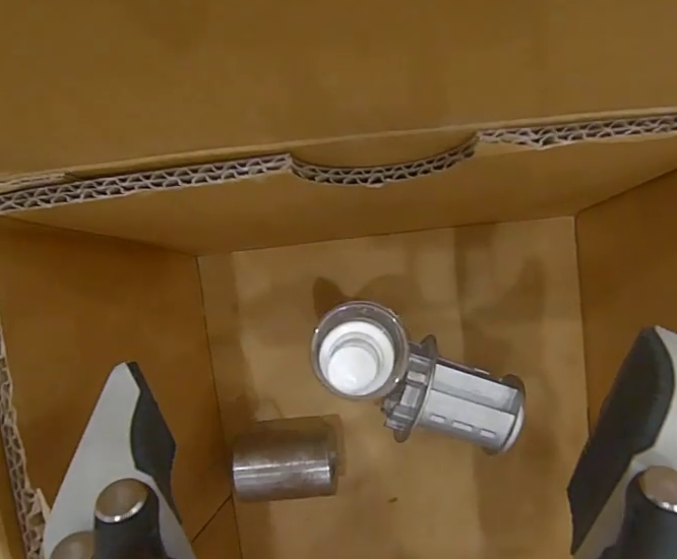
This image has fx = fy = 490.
what is distance of the spot at pixel (417, 17) to the camera
[millimetres] Answer: The depth is 85 mm.
Guess how far the short metal cylinder at (285, 474) is from the lens. [millimetres] Answer: Maybe 252 mm.
Depth of the spot at pixel (379, 442) from the viewer? [millimetres] Answer: That's 280 mm.
i need the depth for the spot at pixel (593, 91)
[millimetres] Answer: 109 mm, roughly.
Find the depth of the spot at pixel (495, 206). [millimetres] Answer: The camera is 217 mm from the spot at pixel (495, 206).
